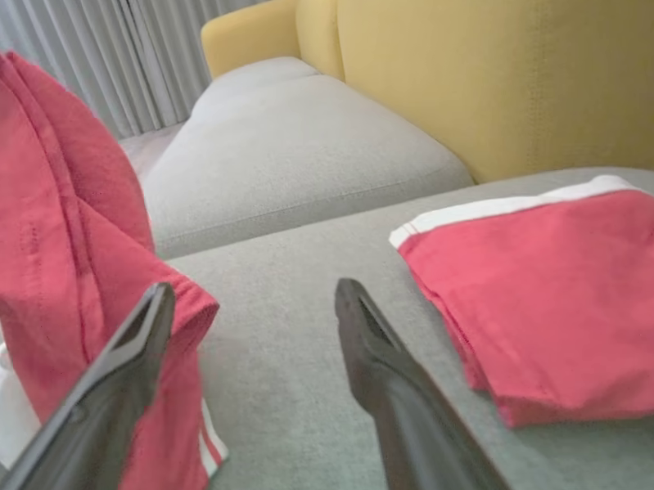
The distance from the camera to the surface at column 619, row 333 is 18.8cm.
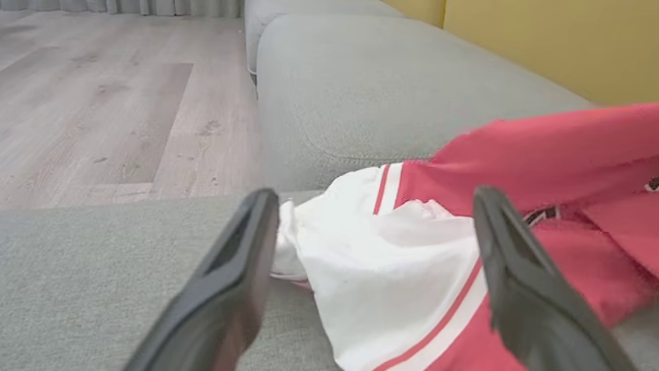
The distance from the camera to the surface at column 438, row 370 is 21.5cm.
